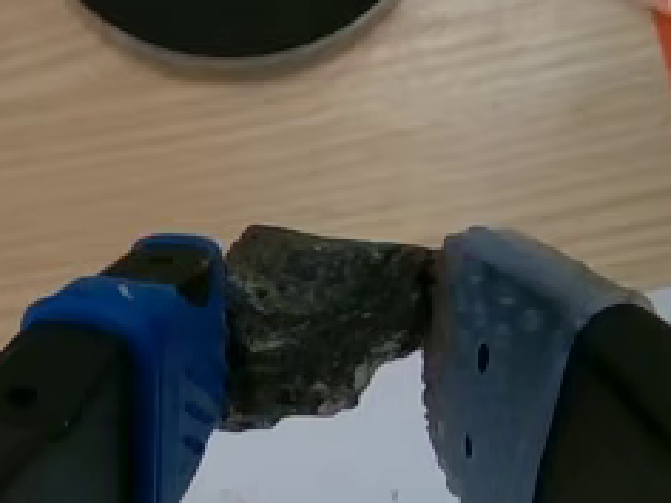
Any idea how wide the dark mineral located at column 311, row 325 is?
2.4 cm
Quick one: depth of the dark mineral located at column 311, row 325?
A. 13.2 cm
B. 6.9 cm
A
